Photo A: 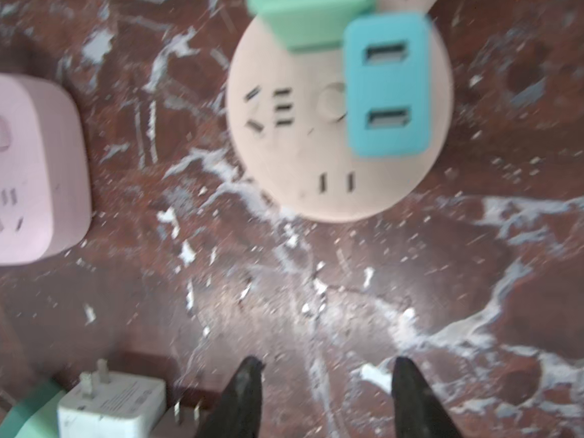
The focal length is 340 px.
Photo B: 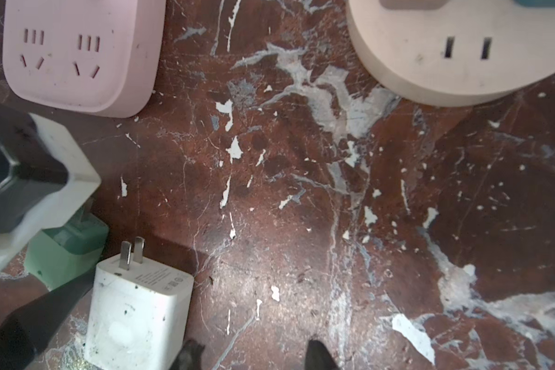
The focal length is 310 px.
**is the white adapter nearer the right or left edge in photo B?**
left

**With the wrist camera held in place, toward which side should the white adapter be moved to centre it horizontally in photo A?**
right

